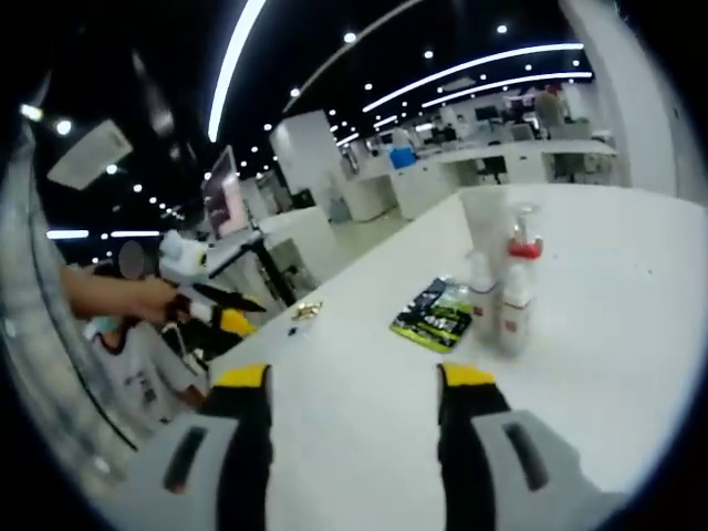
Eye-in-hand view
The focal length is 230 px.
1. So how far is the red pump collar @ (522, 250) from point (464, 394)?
6.8 inches
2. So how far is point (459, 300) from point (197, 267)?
16.2 inches
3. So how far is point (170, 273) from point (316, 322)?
11.2 inches
